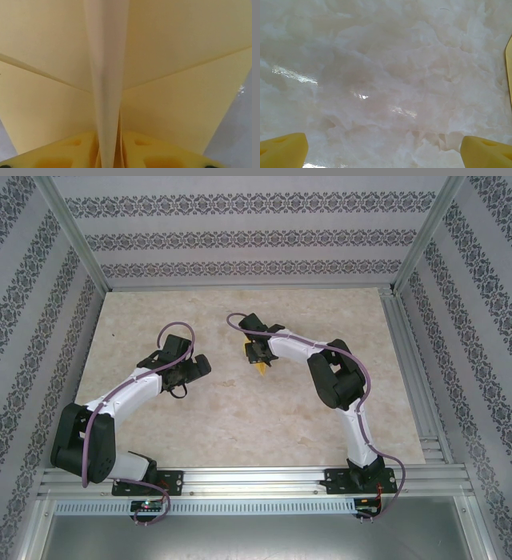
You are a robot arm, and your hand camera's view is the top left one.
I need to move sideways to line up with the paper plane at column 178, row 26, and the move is 0.03 meters right.
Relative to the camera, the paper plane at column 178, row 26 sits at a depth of 0.09 meters.
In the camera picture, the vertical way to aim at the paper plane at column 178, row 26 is up.
